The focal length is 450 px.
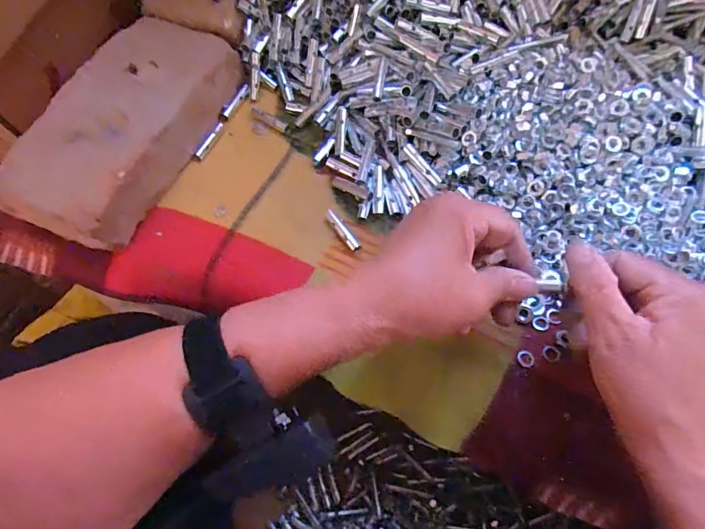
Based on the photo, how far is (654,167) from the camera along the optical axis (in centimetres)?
34.6

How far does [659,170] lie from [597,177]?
0.145ft

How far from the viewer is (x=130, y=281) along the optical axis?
0.40 meters

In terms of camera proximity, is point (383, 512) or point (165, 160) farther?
point (383, 512)

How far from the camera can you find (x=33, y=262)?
16.30 inches

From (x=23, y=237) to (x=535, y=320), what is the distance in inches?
17.54

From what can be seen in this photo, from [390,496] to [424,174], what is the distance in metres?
0.37

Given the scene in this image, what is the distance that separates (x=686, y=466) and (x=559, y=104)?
279mm

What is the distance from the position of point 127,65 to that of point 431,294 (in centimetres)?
37.2

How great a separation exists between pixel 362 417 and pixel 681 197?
40.8 cm

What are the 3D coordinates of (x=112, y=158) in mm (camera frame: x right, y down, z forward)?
(-198, -87, 369)

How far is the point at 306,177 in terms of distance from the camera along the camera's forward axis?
0.42 meters

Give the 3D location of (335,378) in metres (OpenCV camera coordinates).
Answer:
(-0.013, 0.087, 0.343)

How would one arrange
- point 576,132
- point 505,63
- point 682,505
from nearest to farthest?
point 682,505
point 576,132
point 505,63

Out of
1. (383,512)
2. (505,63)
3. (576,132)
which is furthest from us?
(383,512)

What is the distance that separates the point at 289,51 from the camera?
0.45 metres

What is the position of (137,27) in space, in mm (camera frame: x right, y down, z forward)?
(-217, -240, 452)

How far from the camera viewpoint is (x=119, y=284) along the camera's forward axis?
394 millimetres

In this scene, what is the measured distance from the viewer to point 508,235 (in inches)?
10.34

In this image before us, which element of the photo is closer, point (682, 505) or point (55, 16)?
point (682, 505)

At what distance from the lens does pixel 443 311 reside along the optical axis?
0.769ft

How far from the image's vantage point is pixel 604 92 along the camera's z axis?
370 millimetres

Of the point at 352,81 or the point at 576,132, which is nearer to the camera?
the point at 576,132
